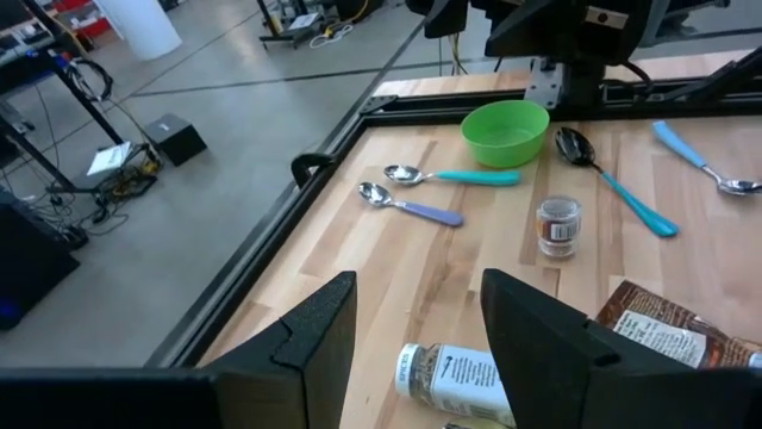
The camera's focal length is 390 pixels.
Should the gripper move to the right or to the left in order to pull away from the brown packet at (673, 337)? Format: JSON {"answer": "left"}
Pretend the robot grabs the brown packet at (673, 337) and brings it to the little spice shaker at (557, 224). Does the gripper carry it left or right in the frame? Format: JSON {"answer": "left"}
Should the robot shift its gripper right or left to close the space between the gripper and the small white-labelled jar at (458, 380)? Format: JSON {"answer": "right"}
If the gripper has to get away from the brown packet at (673, 337), which way should it move vertically in the image, down or up? Format: JSON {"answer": "up"}
Looking from the brown packet at (673, 337) in the image, is the little spice shaker at (557, 224) up or down? Format: JSON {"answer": "up"}
